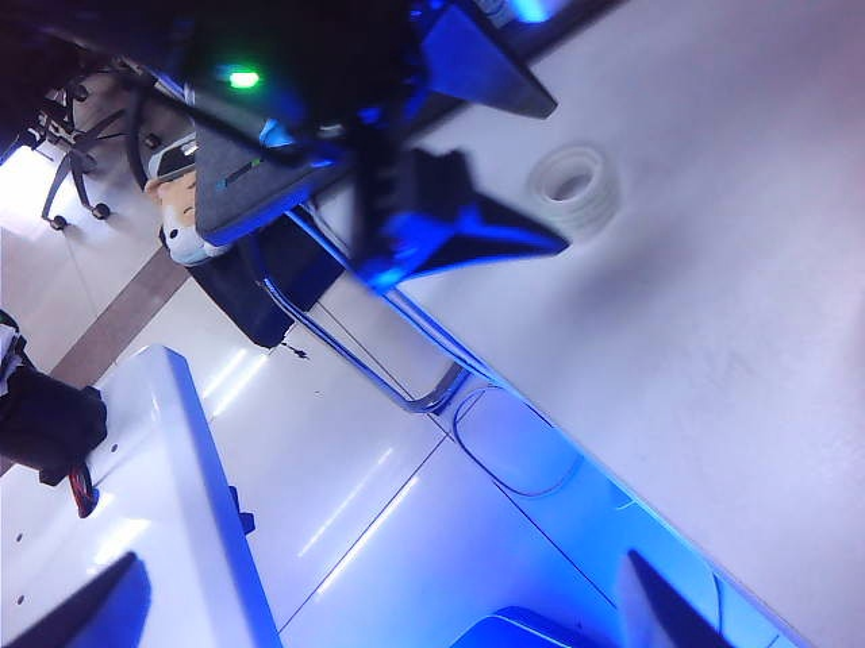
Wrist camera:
gripper lateral delta to the tape seen at (571, 184):
right by 74 millimeters
fingertips to the tape seen at (571, 184) along approach axis:
259 millimeters
